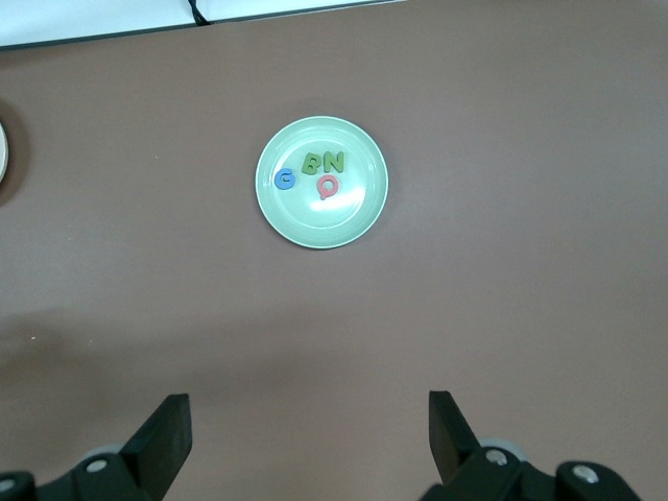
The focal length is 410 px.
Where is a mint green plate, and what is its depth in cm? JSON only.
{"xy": [320, 176], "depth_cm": 62.2}
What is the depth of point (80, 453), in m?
0.62
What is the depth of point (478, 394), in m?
0.63
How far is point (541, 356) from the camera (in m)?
0.63
